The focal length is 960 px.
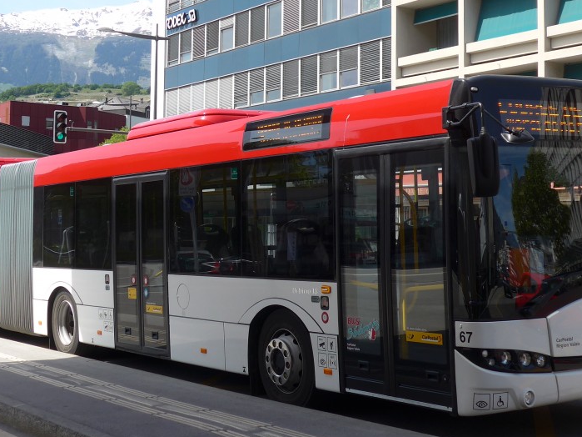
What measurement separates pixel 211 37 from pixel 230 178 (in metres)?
38.7

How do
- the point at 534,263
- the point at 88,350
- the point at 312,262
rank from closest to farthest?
the point at 534,263 < the point at 312,262 < the point at 88,350

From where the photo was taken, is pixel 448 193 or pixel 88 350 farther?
pixel 88 350

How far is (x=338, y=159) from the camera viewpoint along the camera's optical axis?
8936mm

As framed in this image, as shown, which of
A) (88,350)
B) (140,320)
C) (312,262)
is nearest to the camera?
(312,262)

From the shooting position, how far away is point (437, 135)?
7.82 metres

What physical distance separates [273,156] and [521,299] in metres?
3.31

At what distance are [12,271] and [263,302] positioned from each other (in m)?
7.31

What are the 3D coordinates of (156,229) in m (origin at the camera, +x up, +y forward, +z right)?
(-0.14, 11.74, -1.65)

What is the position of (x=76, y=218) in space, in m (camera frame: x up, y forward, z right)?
(0.01, 13.72, -3.07)

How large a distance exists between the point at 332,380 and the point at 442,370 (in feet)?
4.71

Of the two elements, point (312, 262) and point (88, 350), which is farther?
point (88, 350)

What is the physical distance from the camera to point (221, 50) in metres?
47.1

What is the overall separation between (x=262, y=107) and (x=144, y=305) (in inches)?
1324

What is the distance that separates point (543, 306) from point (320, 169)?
263 centimetres

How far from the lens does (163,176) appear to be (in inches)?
459

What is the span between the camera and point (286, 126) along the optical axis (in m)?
9.70

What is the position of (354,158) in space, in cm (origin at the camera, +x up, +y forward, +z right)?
(55, 873, 58)

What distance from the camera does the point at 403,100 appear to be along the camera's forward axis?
829 centimetres

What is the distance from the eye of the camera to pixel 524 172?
7638mm

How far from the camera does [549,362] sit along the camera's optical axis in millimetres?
7472

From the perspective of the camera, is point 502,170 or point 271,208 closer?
point 502,170

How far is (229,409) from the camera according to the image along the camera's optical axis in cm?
847
